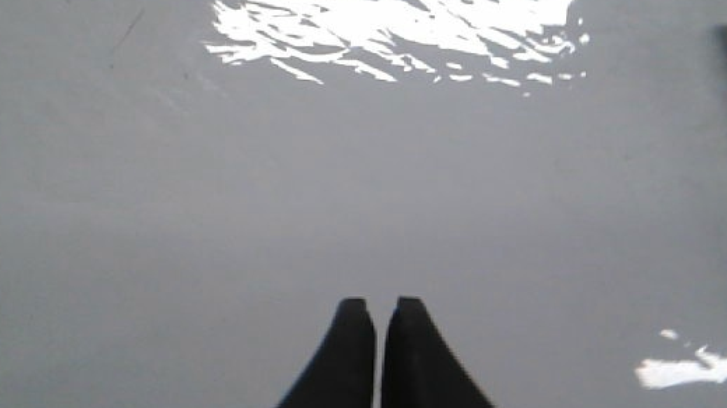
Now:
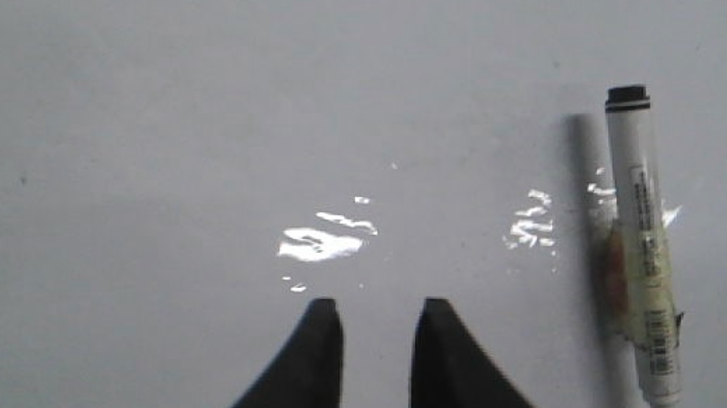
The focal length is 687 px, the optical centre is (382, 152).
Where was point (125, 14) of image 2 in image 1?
out of view
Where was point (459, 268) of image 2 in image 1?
[626, 182]
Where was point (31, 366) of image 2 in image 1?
[196, 258]
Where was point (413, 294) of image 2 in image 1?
[579, 206]
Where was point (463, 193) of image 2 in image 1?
[618, 103]
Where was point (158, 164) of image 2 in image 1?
[308, 64]
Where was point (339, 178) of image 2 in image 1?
[485, 83]
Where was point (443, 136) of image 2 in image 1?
[588, 45]
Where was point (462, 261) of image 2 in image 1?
[628, 174]
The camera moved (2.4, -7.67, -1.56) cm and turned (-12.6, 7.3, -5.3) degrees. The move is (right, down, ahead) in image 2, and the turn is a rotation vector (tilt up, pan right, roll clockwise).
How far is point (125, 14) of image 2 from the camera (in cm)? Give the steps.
Same point in image 1: out of view, so can't triangulate
Depth ~ 20.3 cm
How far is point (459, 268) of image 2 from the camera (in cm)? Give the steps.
Same point in image 1: (626, 182)
Lens distortion: small
Corrected for the turn = (626, 182) rotated by (12.6, -7.3, 5.3) degrees = (536, 49)
Disparity in y = 49 - 268 = -219 px
Pixels from centre = 49 - 152 = -103 px
Depth = (focal length * move down - pixels from centre * move ahead) / disparity = (687 * (-7.67) - (-103) * (-1.56)) / (-219) = (-5269.29 - 160.68) / (-219) = -5429.97 / (-219) = 24.8 cm
